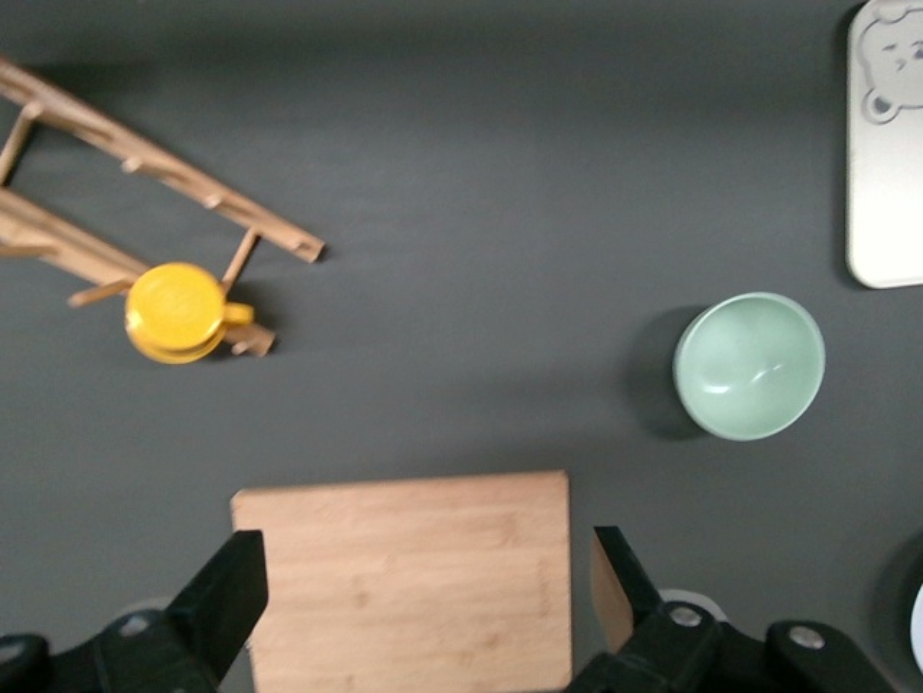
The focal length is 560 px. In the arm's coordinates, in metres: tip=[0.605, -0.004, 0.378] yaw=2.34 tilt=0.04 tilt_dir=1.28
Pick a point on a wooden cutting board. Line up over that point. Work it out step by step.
Wooden cutting board: pixel (427, 585)
Spot straight below the gripper: (448, 368)
Gap right in the image ≈ -0.028 m
Gap up in the image ≈ -0.220 m
Image right, in the arm's axes = (cos(yaw), sin(yaw)) = (cos(2.34), sin(2.34)) = (-0.696, 0.718)
Image up, in the arm's axes = (-sin(yaw), cos(yaw)) = (-0.718, -0.696)
Move = gap right × image right + gap up × image up = -0.028 × (-0.696, 0.718) + (-0.220) × (-0.718, -0.696) = (0.177, 0.133) m
New position = tip + move = (0.605, -0.004) + (0.177, 0.133) = (0.782, 0.129) m
Distance to move = √(0.177² + 0.133²) = 0.221 m
Lined up before moving (within 0.02 m)? 0.221 ≥ 0.02, so no
